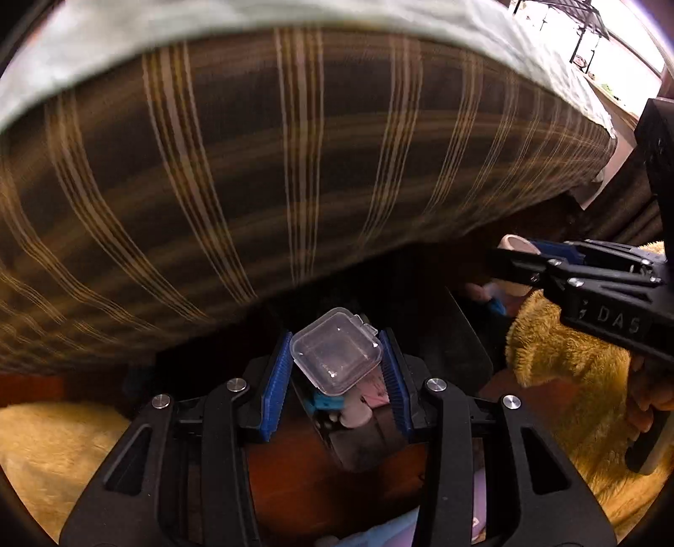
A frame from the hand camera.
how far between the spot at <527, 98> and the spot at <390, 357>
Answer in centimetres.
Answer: 18.2 cm
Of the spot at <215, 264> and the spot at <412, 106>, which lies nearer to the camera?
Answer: The spot at <412, 106>
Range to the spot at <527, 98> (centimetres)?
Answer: 10.7 cm
